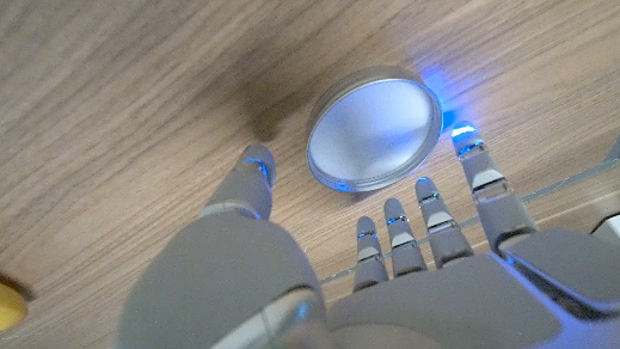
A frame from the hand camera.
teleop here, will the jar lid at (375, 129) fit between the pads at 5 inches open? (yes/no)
yes
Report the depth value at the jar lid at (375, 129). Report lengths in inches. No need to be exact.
around 6 inches
